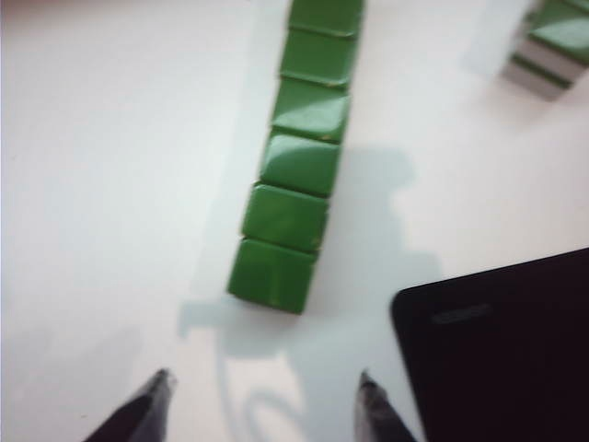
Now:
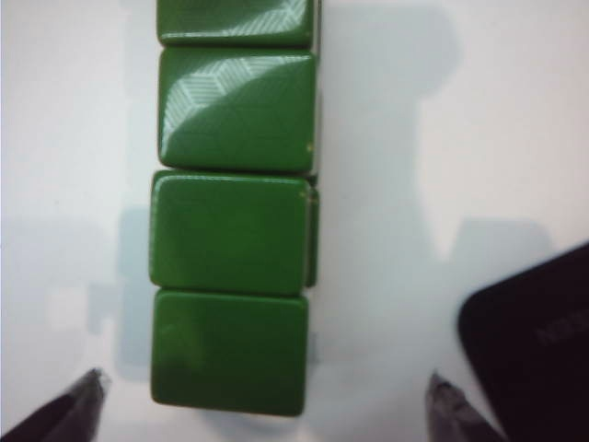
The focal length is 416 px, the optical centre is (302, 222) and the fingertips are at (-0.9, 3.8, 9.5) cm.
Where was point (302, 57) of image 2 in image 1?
[333, 146]
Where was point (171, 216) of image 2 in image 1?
[259, 203]
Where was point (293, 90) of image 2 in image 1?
[327, 159]
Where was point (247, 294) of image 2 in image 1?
[286, 248]
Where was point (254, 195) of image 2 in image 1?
[300, 202]
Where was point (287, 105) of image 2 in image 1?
[323, 165]
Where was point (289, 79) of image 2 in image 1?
[326, 154]
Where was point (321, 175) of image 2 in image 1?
[333, 209]
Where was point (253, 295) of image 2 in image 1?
[289, 248]
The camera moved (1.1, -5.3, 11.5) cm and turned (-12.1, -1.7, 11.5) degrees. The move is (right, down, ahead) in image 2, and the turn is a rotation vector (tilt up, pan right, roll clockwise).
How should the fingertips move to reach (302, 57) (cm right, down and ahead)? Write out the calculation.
In image 1: (333, 146)
Lens distortion: small
Corrected for the turn = (333, 146) rotated by (12.1, 1.7, -11.5) degrees = (322, 44)
Parallax in x = 322 - 302 = 20 px
Pixels from centre = 322 - 302 = 20 px
Depth = (focal length * move right - pixels from centre * move ahead) / parallax = (416 * 1.1 - 20 * 11.5) / 20 = (457.6 - 230) / 20 = 227.6 / 20 = 11.4 cm
Right of the camera = (x - centre x) * depth / focal length = (302 - 302) * 11.4 / 416 = 0.0 cm
Down from the camera = (y - centre y) * depth / focal length = (57 - 222) * 11.4 / 416 = -4.5 cm
Offset = (right, down, depth) - fingertips = (0.0, -4.5, 11.4) - (-0.9, 3.8, 9.5) = (0.9, -8.3, 1.9) cm
If I closed now, would that point be between the fingertips? no
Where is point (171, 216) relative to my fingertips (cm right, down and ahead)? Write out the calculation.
In image 1: (259, 203)
Lens distortion: small
Corrected for the turn = (259, 203) rotated by (12.1, 1.7, -11.5) degrees = (258, 122)
Parallax in y = 122 - 216 = -94 px
Pixels from centre = 122 - 222 = -100 px
Depth = (focal length * move down - pixels from centre * move ahead) / parallax = (416 * (-5.3) - (-100) * 11.5) / (-94) = (-2204.8 - (-1150)) / (-94) = -1054.8 / (-94) = 11.2 cm
Right of the camera = (x - centre x) * depth / focal length = (171 - 302) * 11.2 / 416 = -3.5 cm
Down from the camera = (y - centre y) * depth / focal length = (216 - 222) * 11.2 / 416 = -0.2 cm
Offset = (right, down, depth) - fingertips = (-3.5, -0.2, 11.2) - (-0.9, 3.8, 9.5) = (-2.6, -4.0, 1.7) cm
If I closed now, would that point be between the fingertips? no
